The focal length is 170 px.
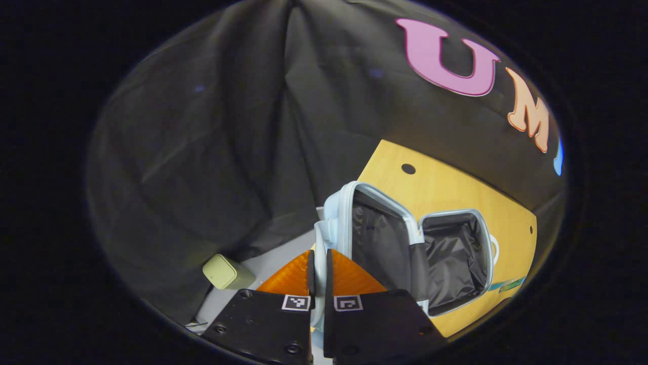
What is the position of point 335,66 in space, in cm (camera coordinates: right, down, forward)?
(4.2, -47.5, 42.0)

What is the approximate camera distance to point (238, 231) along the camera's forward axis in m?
0.629

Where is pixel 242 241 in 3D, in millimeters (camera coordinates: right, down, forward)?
(-408, 313, 700)

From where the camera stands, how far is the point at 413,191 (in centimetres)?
45.2

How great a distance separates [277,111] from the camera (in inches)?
21.41

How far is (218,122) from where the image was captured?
360 mm

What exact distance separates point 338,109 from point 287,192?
1.675 feet

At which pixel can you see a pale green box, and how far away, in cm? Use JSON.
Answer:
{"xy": [226, 271], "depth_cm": 59.3}

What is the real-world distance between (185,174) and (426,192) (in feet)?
2.369

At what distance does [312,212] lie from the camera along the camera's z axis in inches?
38.10

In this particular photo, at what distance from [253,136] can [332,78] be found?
0.374m

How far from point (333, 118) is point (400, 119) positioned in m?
0.272

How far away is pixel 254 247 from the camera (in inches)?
32.23

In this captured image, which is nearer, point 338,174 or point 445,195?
point 445,195

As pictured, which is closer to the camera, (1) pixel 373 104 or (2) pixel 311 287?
(2) pixel 311 287

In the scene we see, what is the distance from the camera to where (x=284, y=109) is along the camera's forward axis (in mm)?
567

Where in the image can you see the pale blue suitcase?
(405, 238)

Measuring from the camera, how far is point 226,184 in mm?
480
